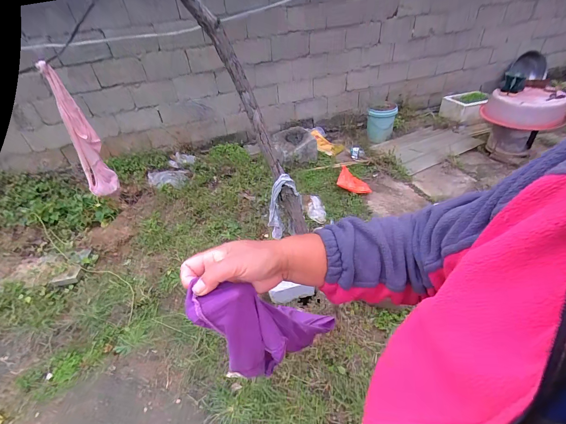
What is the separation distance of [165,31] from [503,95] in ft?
8.857

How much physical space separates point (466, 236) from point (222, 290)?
0.260 metres

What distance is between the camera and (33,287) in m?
1.711

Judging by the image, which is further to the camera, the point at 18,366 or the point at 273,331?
the point at 18,366

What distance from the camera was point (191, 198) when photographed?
246.3 cm

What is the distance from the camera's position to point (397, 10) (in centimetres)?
218.0

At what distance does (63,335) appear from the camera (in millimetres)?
1560

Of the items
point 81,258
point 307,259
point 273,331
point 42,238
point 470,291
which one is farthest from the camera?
point 42,238

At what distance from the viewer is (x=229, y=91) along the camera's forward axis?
268.4cm

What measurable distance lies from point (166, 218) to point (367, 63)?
2142 mm

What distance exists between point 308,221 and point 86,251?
5.068 ft

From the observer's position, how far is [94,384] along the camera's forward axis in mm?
1330

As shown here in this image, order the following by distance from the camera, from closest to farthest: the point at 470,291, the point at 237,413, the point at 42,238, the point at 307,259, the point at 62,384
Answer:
1. the point at 470,291
2. the point at 307,259
3. the point at 237,413
4. the point at 62,384
5. the point at 42,238

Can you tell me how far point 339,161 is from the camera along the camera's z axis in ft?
8.602

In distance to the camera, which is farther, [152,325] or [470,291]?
[152,325]

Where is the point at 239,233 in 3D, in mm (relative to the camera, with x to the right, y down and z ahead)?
(-317, 159, 2052)

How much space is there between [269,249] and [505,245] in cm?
22.2

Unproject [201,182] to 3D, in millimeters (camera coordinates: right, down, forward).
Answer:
(-763, -276, 2658)

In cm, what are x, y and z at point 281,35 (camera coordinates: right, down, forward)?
(-1.0, -141.6, 226.2)

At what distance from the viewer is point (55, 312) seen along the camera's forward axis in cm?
162.6

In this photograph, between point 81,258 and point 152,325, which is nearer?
point 152,325

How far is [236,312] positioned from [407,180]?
2362 millimetres

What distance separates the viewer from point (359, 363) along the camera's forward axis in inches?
51.59
